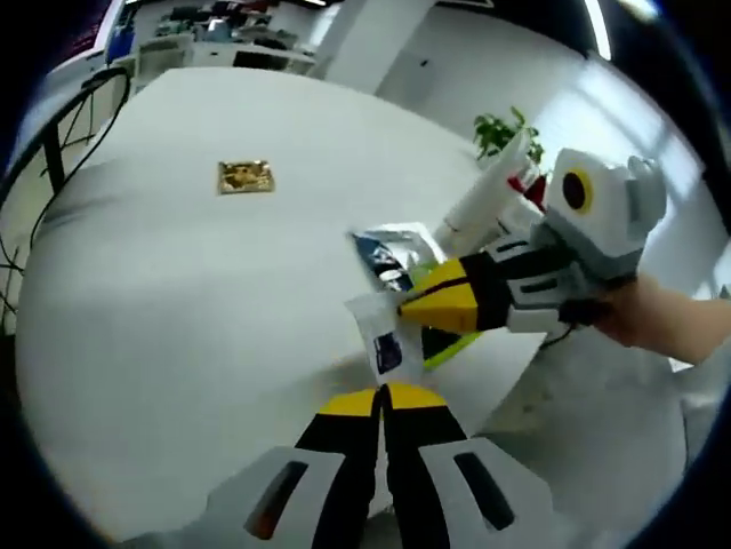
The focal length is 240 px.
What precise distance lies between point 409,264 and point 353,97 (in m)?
0.832

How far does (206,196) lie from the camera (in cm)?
19.1

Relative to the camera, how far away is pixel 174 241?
149mm

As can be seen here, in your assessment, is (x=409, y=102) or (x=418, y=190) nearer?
(x=418, y=190)

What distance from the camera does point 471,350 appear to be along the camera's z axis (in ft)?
0.737

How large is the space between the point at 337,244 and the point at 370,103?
85.6cm

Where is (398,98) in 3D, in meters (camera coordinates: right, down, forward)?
(0.396, -2.507, 2.832)

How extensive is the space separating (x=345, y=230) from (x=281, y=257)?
0.080 m

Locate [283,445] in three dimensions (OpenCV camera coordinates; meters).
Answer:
(-0.051, 0.101, 0.109)

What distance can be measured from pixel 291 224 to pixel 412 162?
1.211 ft

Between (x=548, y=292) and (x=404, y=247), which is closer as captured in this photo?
(x=548, y=292)

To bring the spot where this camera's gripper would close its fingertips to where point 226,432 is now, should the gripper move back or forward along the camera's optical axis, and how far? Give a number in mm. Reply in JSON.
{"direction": "back", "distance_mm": 26}

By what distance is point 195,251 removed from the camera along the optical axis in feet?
0.511

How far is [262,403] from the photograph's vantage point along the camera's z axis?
0.395 ft

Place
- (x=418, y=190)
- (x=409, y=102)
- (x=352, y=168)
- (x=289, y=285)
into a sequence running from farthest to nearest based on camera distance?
(x=409, y=102) > (x=418, y=190) > (x=352, y=168) > (x=289, y=285)

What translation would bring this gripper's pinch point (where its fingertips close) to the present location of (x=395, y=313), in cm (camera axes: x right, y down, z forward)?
(1.9, -2.4, 3.1)

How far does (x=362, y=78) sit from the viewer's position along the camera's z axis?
220.5 cm

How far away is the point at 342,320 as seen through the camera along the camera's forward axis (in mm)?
183

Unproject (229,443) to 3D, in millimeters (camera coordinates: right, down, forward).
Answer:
(-81, 97, 95)

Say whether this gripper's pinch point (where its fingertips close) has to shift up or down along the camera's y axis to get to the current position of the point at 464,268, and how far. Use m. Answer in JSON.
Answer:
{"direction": "up", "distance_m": 0.054}

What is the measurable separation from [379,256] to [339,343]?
10.3 centimetres

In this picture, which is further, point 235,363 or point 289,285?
point 289,285

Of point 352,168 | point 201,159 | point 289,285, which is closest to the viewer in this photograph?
point 289,285

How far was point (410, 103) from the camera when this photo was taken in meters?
2.721

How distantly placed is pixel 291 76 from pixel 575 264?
1072 mm

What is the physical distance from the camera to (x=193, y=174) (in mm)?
198

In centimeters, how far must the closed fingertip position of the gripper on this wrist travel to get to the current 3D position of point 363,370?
4.5
